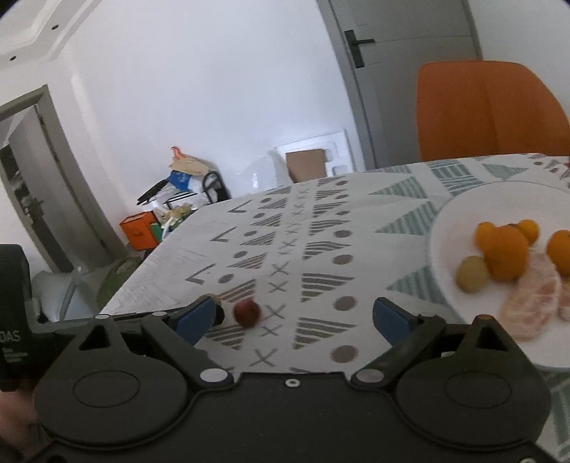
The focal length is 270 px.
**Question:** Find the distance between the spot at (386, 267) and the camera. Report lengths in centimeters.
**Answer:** 22.9 cm

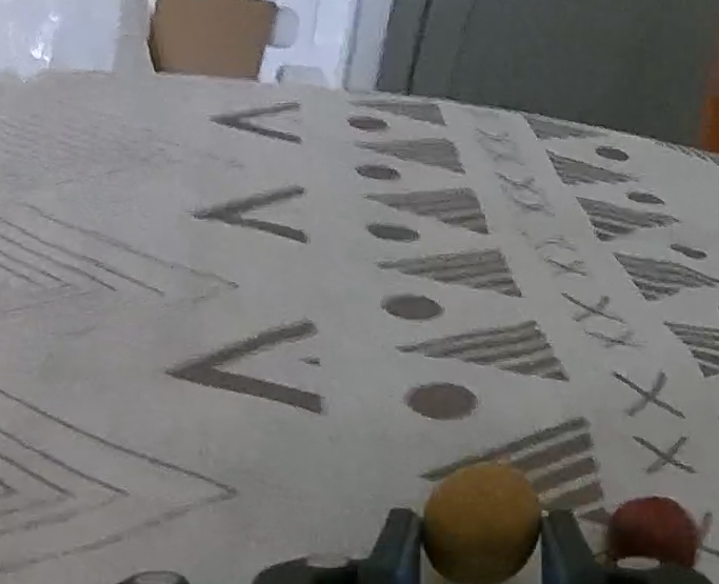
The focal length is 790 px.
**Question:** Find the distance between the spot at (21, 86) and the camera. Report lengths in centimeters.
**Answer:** 37.6 cm

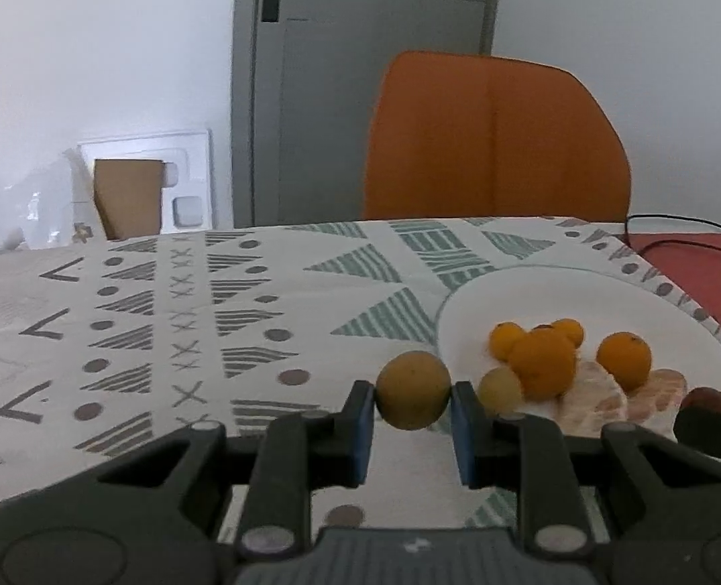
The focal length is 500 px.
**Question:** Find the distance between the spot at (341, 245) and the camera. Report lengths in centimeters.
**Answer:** 45.9 cm

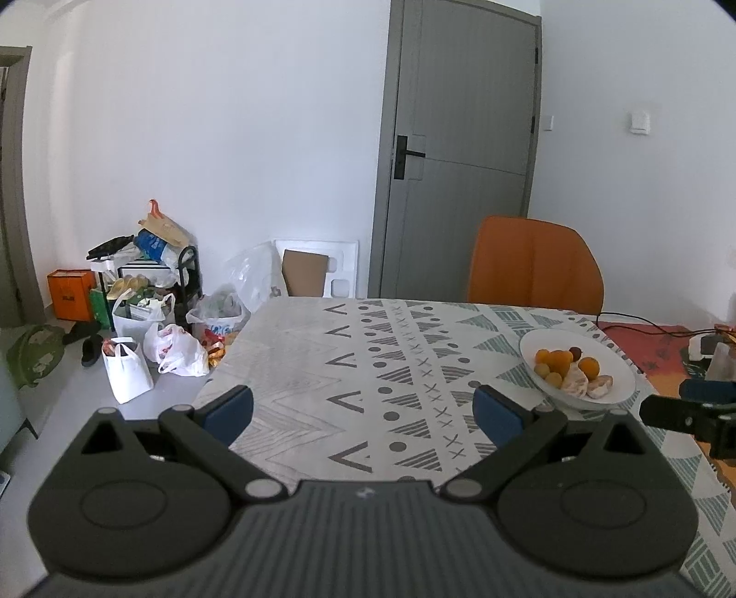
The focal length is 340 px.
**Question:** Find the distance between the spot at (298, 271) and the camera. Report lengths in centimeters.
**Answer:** 186.7 cm

